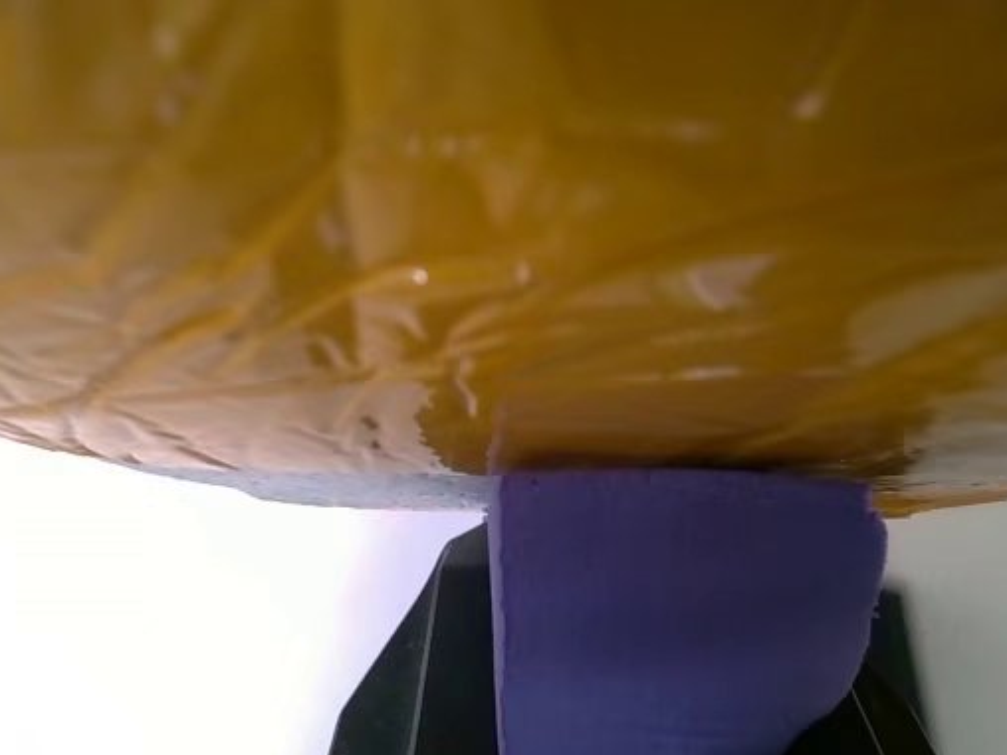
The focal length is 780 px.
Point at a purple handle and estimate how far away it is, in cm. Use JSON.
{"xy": [676, 674], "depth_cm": 5.9}
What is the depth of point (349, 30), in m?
0.033
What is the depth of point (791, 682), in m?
0.060
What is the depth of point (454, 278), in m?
0.043
